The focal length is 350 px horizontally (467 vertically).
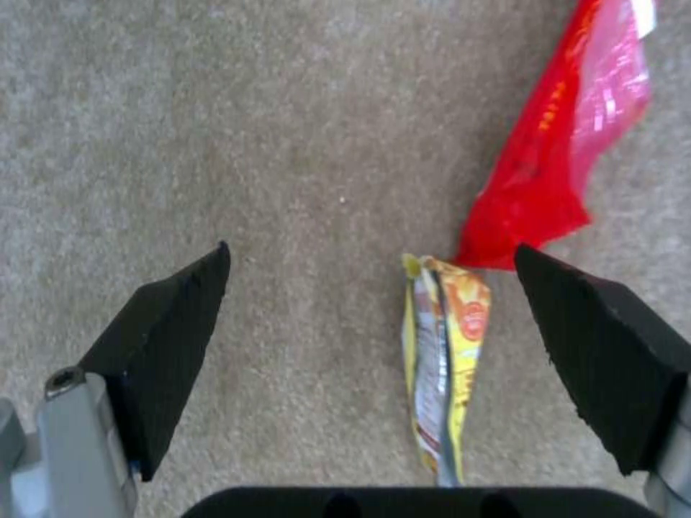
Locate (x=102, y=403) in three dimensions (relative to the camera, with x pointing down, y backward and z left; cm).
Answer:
(2.1, -6.7, 4.8)

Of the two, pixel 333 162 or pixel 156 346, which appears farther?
pixel 333 162

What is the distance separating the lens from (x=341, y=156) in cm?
20.6

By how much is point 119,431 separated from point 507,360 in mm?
202

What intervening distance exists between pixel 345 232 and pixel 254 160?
6.2 cm

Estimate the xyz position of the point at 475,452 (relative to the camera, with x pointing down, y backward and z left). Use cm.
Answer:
(8.9, -21.2, -7.9)

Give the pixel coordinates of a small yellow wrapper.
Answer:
[445, 361]

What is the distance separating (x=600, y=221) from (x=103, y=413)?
255 millimetres

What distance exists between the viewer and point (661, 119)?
21.5cm

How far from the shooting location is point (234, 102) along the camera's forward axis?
0.203 m

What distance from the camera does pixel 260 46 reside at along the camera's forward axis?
0.204m

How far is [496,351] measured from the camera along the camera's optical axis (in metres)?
0.211

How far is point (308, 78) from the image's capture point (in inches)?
8.08

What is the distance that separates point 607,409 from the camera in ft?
0.278

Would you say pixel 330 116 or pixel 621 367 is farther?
pixel 330 116

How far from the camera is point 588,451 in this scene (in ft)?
0.707

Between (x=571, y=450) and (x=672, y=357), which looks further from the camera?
(x=571, y=450)

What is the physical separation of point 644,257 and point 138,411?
10.70 inches
